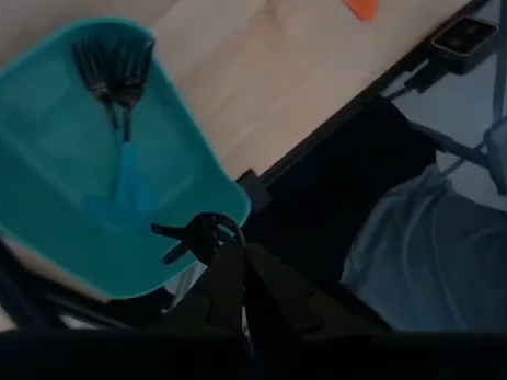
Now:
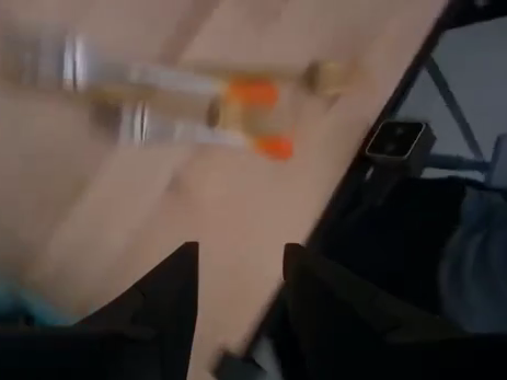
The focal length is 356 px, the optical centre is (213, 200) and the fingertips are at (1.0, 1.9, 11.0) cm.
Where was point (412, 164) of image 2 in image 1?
[467, 63]
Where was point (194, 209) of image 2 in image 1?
[277, 40]
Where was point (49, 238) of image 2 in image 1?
[152, 24]
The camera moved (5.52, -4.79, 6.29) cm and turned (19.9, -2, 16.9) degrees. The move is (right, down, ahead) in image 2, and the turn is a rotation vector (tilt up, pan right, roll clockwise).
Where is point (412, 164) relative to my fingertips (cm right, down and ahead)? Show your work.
In image 1: (467, 63)
Lens distortion: small, but the point shifts too little to triangulate reliably
Estimated depth ≈ 31.5 cm
Right of the camera ≈ 17.8 cm
Down from the camera ≈ -3.2 cm
From the fingertips = (right, down, depth) - fingertips = (17.8, -3.2, 31.5) - (1.0, 1.9, 11.0) = (16.8, -5.1, 20.5) cm
Would the fingertips close on that exact spot? no
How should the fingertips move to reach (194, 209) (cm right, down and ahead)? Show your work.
In image 1: (277, 40)
Lens distortion: small
Corrected for the turn = (277, 40) rotated by (-19.9, 2, -16.9) degrees = (255, 159)
Shift in x = 255 - 194 = 61 px
Pixels from centre = 255 - 213 = 42 px
Depth = (focal length × move right - pixels from centre × move ahead) / shift = (356 × 5.52 - 42 × 6.29) / 61 = (1965.12 - 264.18) / 61 = 1700.94 / 61 = 27.9 cm
Right of the camera = (x - centre x) × depth / focal length = (194 - 213) × 27.9 / 356 = -1.5 cm
Down from the camera = (y - centre y) × depth / focal length = (209 - 200) × 27.9 / 356 = 0.7 cm
From the fingertips = (right, down, depth) - fingertips = (-1.5, 0.7, 27.9) - (1.0, 1.9, 11.0) = (-2.5, -1.2, 16.9) cm
Would the fingertips close on that exact spot? no
